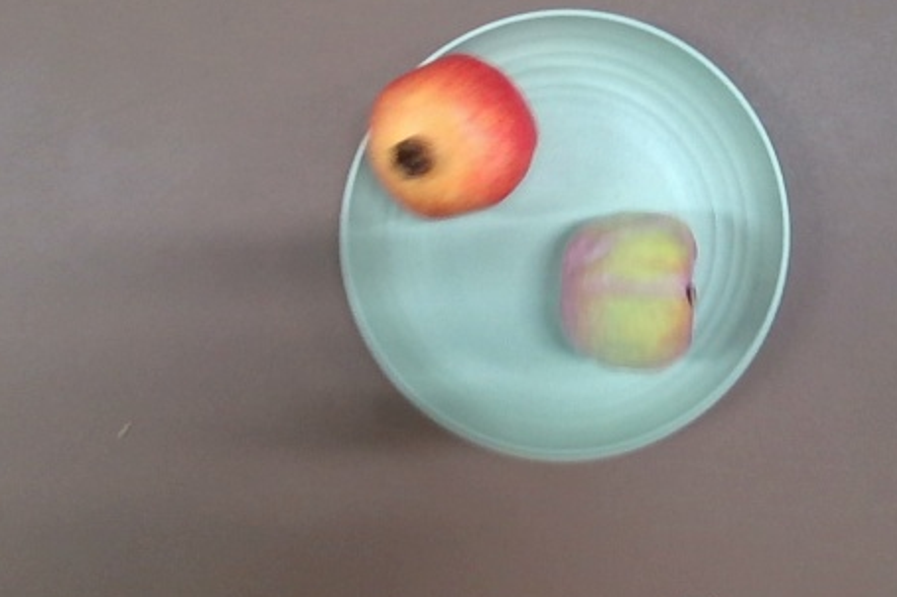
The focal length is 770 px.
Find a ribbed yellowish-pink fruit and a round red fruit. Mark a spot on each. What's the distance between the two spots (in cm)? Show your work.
Ribbed yellowish-pink fruit: at (627, 288), depth ≈ 33.9 cm
Round red fruit: at (452, 134), depth ≈ 31.2 cm
Gap in the image plane ≈ 9.8 cm
Depth gap = 33.9 − 31.2 = 2.7 cm
Total distance = √(gap in the image plane² + depth gap²) = √(9.8² + 2.7²) = 10.2 cm
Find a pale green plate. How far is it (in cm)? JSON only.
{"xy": [460, 357], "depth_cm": 42.1}
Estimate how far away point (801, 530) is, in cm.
42.4
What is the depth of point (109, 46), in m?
0.415
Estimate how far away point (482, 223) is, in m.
0.409
